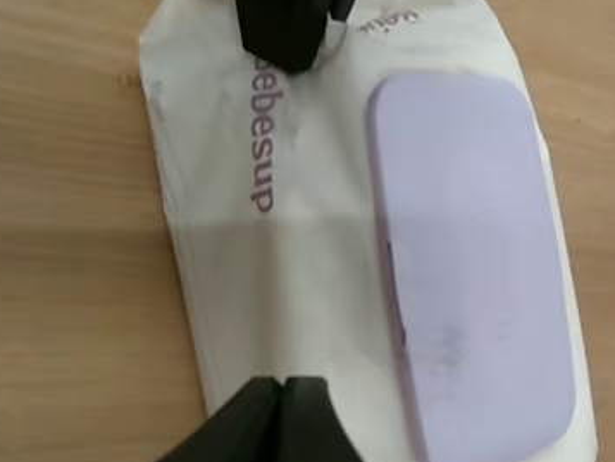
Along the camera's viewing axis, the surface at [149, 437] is 21.2 cm out.
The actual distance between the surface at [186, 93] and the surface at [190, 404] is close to 9.8 cm.
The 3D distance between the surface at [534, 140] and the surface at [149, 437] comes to 14.9 cm.
